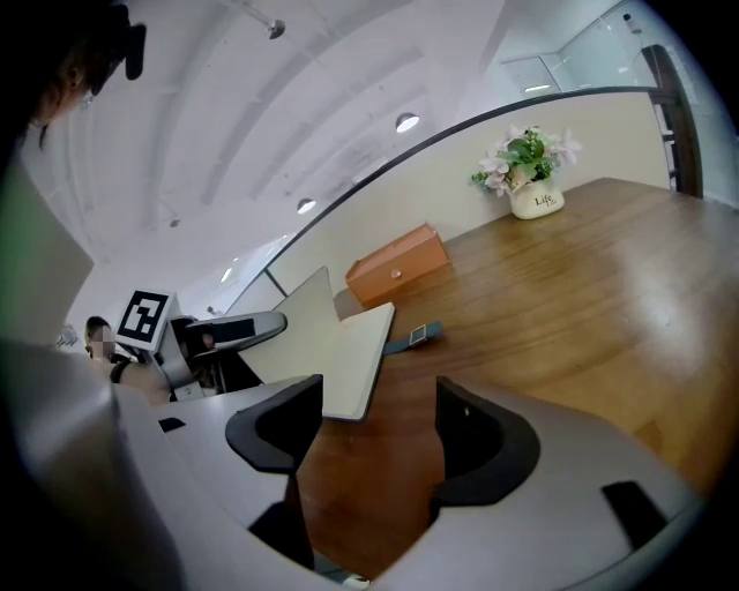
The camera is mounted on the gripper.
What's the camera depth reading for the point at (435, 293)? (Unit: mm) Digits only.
286

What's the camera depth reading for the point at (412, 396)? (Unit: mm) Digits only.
156

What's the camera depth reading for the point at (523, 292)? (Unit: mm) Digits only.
175

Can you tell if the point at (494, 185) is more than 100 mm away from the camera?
Yes.

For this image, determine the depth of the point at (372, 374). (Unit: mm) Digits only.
201

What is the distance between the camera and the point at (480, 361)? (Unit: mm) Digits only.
145

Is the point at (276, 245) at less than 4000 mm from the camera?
No.

